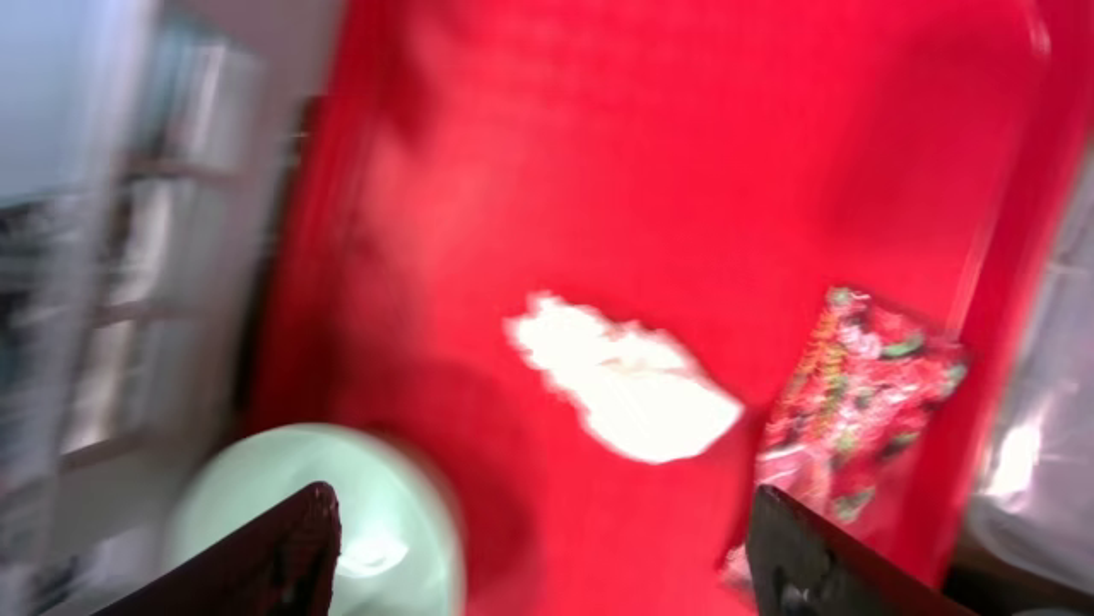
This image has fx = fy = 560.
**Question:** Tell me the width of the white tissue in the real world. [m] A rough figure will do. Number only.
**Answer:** 0.05

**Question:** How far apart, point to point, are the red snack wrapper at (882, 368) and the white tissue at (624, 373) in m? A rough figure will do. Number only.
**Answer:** 0.11

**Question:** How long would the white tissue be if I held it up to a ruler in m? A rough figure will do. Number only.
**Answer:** 0.09

